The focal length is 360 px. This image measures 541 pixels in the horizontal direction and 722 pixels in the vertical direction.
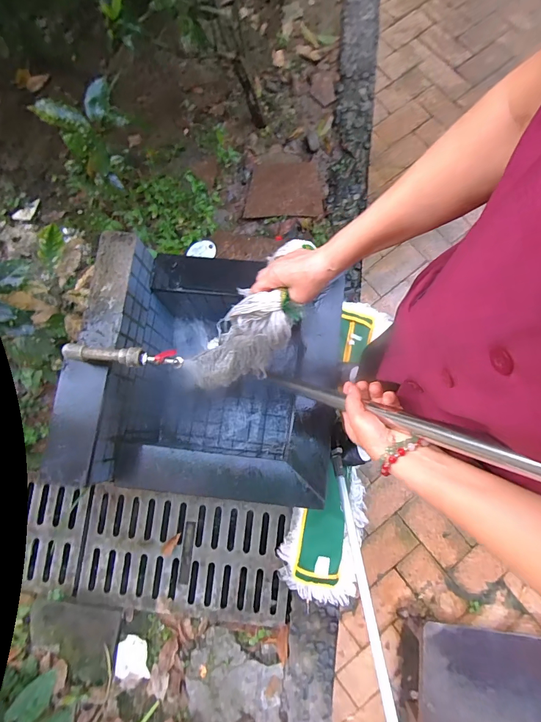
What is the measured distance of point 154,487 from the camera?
90.1cm

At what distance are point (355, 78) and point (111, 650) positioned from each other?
229.9cm

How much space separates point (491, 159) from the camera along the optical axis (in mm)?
309

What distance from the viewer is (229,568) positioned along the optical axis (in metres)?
1.16

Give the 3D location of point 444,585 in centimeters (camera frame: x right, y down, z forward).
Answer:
(54.1, 69.6, 111.7)

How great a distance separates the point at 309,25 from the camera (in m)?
1.57

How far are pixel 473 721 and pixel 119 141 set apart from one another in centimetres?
216.3

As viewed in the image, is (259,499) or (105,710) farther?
(105,710)

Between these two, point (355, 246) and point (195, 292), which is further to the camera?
point (195, 292)

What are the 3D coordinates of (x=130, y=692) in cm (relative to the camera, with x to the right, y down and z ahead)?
(-42.4, 100.2, 109.0)

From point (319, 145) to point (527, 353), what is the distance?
61.41 inches

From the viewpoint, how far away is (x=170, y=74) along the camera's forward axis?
1.50 metres

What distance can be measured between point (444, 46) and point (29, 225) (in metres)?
1.86

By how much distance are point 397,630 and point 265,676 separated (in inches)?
16.63

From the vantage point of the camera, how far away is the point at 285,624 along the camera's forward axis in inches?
44.24

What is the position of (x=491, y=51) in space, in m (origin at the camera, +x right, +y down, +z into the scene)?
(0.932, -1.303, 1.517)

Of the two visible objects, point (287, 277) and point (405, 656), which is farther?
point (405, 656)

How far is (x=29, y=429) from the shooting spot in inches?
47.02

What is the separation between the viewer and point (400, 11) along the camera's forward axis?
1568 mm

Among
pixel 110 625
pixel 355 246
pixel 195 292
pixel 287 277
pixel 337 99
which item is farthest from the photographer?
pixel 337 99

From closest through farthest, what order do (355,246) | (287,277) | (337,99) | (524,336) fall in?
(524,336)
(355,246)
(287,277)
(337,99)

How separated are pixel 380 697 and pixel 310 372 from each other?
98.1 cm

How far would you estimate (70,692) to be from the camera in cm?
107.4
